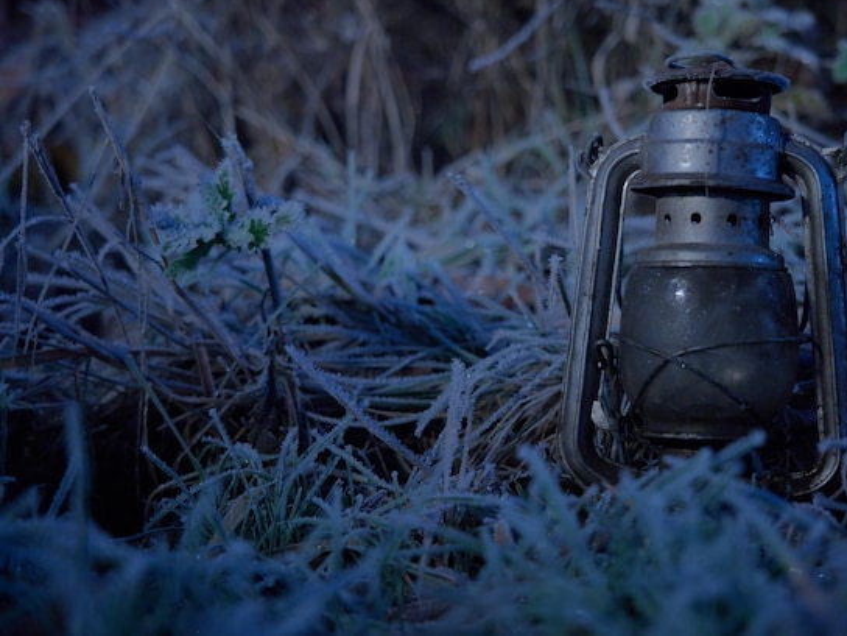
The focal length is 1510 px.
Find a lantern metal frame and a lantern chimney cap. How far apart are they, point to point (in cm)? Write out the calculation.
Lantern metal frame: at (606, 282), depth ≈ 83.2 cm
Lantern chimney cap: at (713, 84), depth ≈ 79.0 cm
Offset across the image ≈ 11.5 cm
Depth offset = 83.2 - 79.0 = 4.2 cm
Total distance = √(offset across the image² + depth offset²) = √(11.5² + 4.2²) = 12.2 cm
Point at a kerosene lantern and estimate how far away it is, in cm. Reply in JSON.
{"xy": [709, 284], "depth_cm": 78.1}
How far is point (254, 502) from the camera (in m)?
0.823
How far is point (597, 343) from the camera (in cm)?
82.6
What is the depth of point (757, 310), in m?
0.782
